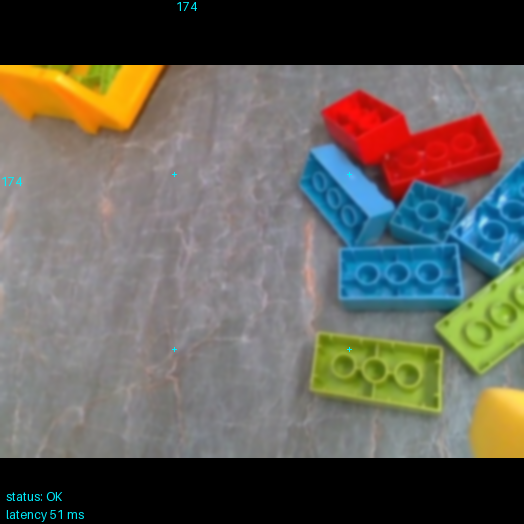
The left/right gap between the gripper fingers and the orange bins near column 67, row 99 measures 0.129 m to the left.
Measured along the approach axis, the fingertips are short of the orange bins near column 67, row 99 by 0.335 m.
